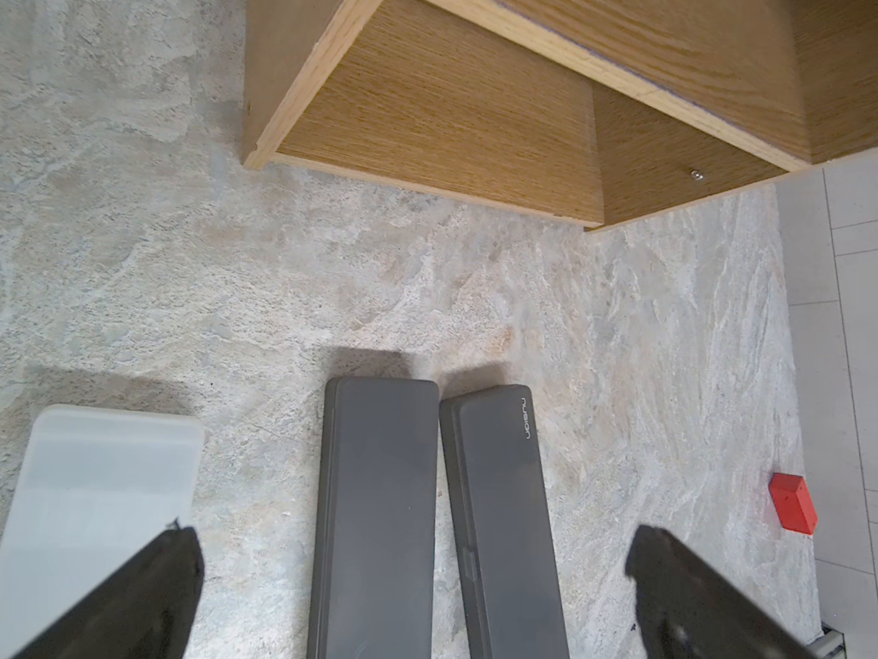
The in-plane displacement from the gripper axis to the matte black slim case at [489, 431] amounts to 44mm right and 139mm down.
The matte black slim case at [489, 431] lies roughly 223mm from the fingertips.
